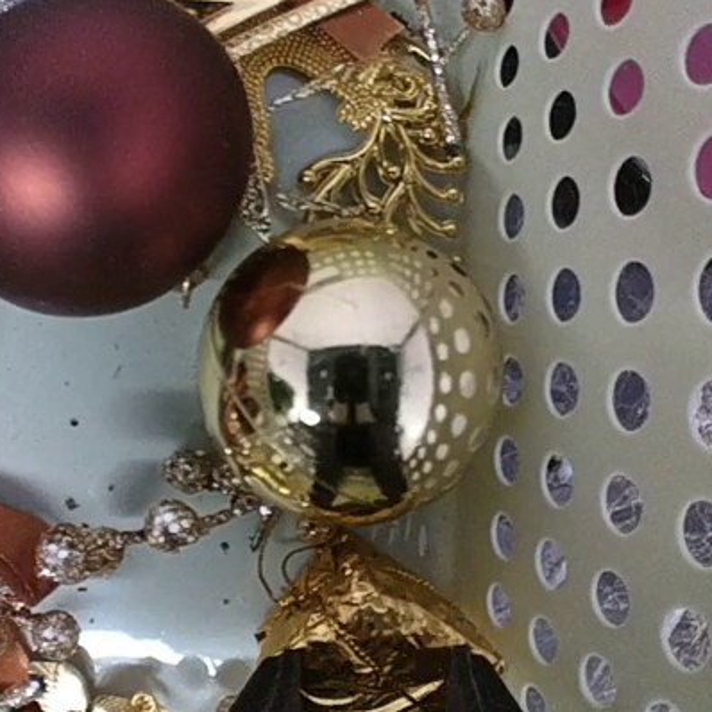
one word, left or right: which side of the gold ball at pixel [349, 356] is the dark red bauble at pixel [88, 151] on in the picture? left
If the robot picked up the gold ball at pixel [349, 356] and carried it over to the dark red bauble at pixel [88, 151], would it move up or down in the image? up
